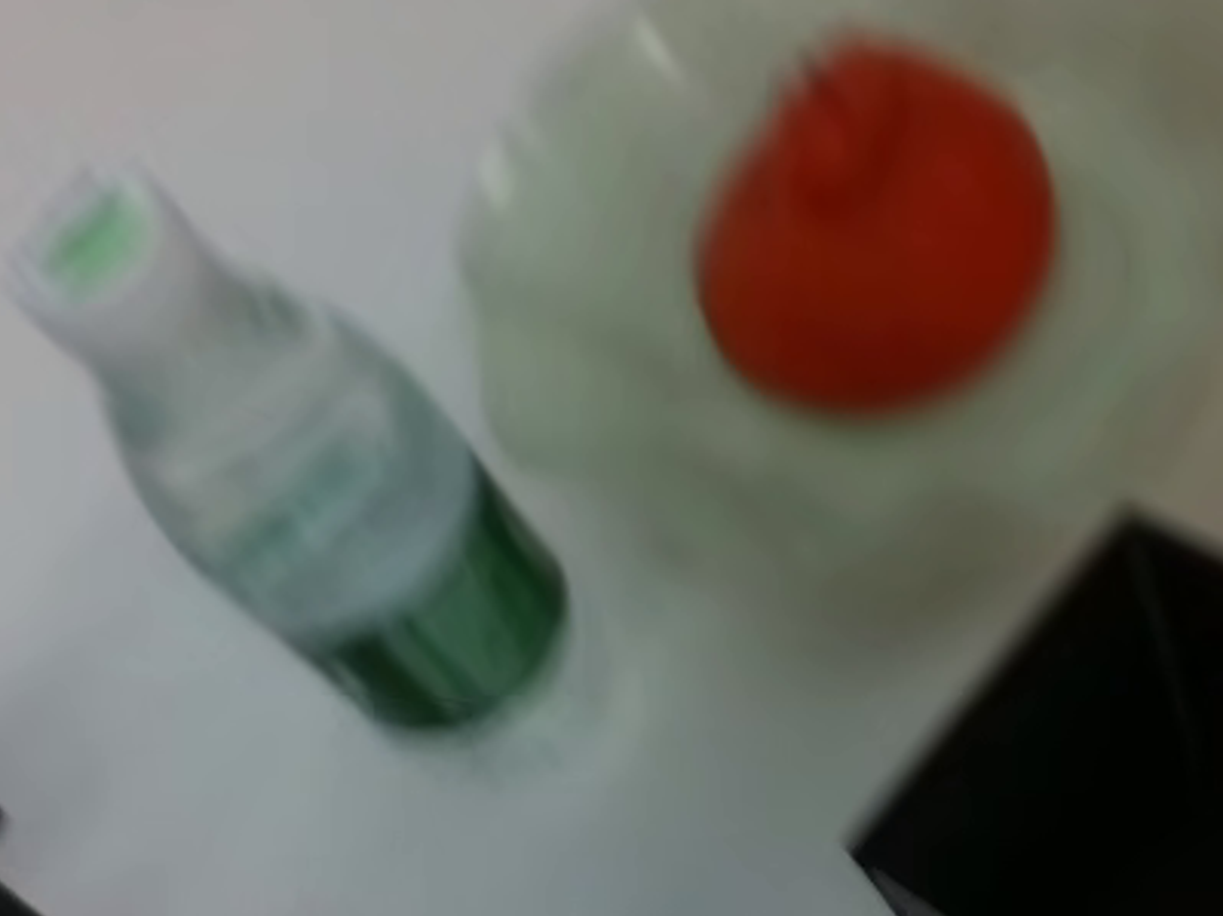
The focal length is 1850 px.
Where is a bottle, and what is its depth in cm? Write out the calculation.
Pixel: (286, 454)
Edge pixels: (196, 564), (383, 353)
Size in the image = √((383 − 196)² + (564 − 353)²) = 282 px
Real size ≈ 5.5 cm
Depth = focal length × real size ÷ size in the image = 1850 × 5.5 ÷ 282 = 36.1 cm
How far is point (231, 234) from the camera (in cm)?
56.2
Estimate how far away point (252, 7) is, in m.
0.611
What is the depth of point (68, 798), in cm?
48.2
